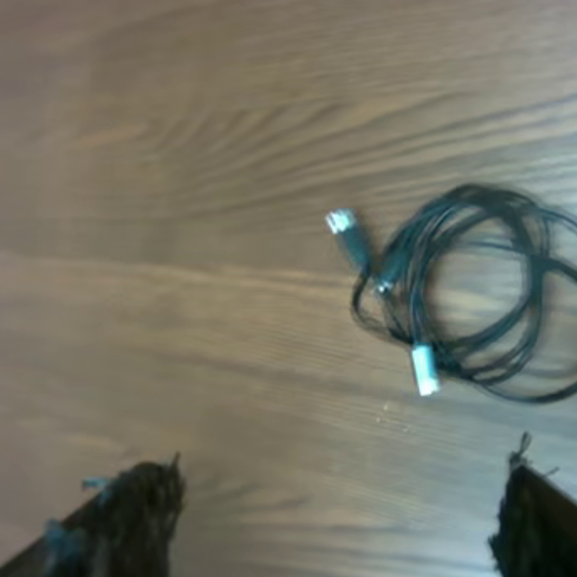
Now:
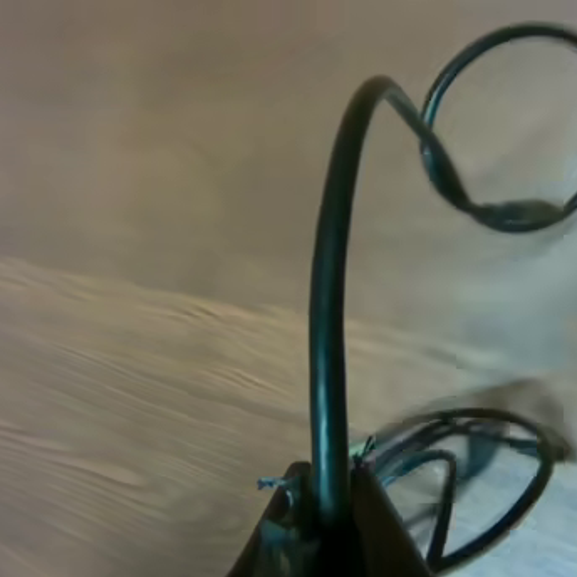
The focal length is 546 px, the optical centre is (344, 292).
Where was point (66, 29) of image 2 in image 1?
[17, 22]
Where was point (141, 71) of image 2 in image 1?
[89, 54]
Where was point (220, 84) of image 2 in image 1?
[162, 57]
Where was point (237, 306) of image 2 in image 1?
[194, 269]
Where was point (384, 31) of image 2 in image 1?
out of view
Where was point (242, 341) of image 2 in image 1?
[202, 302]
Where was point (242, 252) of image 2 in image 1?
[195, 217]
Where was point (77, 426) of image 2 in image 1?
[61, 404]
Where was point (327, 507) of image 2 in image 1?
on the gripper
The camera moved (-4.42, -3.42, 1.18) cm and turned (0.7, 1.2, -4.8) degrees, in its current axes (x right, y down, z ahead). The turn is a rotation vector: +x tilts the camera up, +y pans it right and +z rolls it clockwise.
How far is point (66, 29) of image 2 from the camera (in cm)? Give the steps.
Match in image 1: (17, 22)
Lens distortion: small
Without the rotation = (17, 22) rotated by (-0.7, -1.2, 4.8) degrees = (27, 0)
Disparity in x = 27 - 66 = -39 px
Pixels from centre = 27 - 344 = -317 px
Depth = (focal length × move right - pixels from centre × move ahead) / disparity = (546 × (-4.42) - (-317) × 1.18) / (-39) = (-2413.32 - (-374.06)) / (-39) = -2039.26 / (-39) = 52.3 cm
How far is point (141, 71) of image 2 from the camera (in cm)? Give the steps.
Match in image 1: (89, 54)
Lens distortion: small
Without the rotation = (89, 54) rotated by (-0.7, -1.2, 4.8) degrees = (97, 39)
Disparity in x = 97 - 141 = -44 px
Pixels from centre = 97 - 344 = -247 px
Depth = (focal length × move right - pixels from centre × move ahead) / disparity = (546 × (-4.42) - (-247) × 1.18) / (-44) = (-2413.32 - (-291.46)) / (-44) = -2121.86 / (-44) = 48.2 cm
